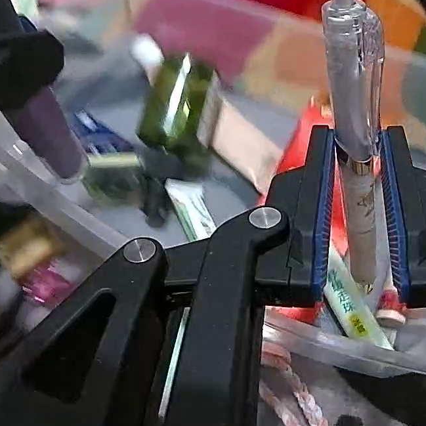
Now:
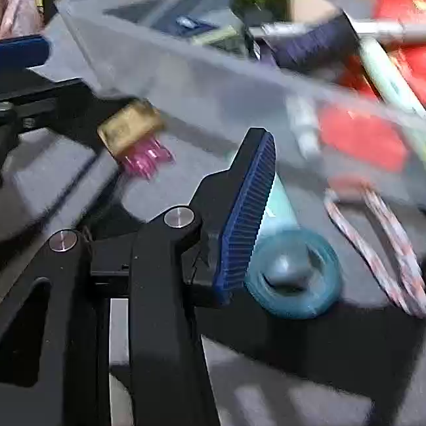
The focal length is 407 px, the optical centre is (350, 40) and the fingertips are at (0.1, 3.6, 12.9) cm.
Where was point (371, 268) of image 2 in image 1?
out of view
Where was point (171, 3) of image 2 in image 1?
[74, 87]
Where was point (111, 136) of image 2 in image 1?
[8, 255]
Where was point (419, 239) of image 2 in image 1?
[334, 400]
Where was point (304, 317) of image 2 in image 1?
out of view
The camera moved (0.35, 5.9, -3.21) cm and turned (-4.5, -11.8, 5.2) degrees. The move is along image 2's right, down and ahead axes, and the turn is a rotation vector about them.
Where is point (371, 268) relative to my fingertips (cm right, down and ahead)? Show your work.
Same point in image 1: out of view, so can't triangulate
Depth by eye ≈ 16.2 cm
Right of the camera ≈ 0.9 cm
Down from the camera ≈ 10.3 cm
Offset = (right, down, depth) - fingertips = (0.9, 10.3, 16.2) - (0.1, 3.6, 12.9) = (0.8, 6.7, 3.3) cm
Between the fingers? no
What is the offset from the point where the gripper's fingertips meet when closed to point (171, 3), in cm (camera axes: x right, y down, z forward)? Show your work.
Same point in image 1: (74, 87)
Lens distortion: too large to triangulate
Depth by eye ≈ 29.4 cm
Right of the camera ≈ -13.9 cm
Down from the camera ≈ -2.9 cm
Offset = (right, down, depth) - fingertips = (-13.9, -2.9, 29.4) - (0.1, 3.6, 12.9) = (-14.0, -6.5, 16.5) cm
Between the fingers? no
